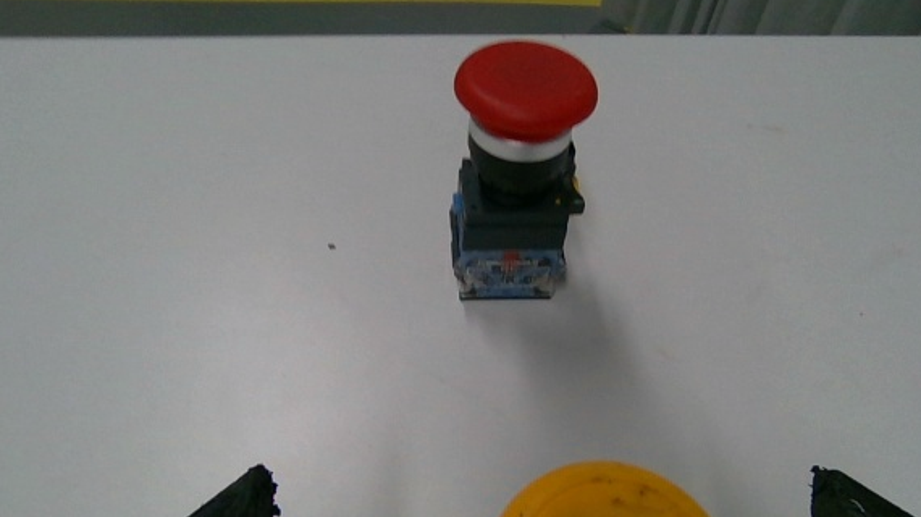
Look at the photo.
I'd like to know the width of the red cap. A rough figure will do. Don't use digits. -> Four centimetres
Tell me the distance from the camera to the red cap. A rough figure will do. Don't use digits. -> Sixteen centimetres
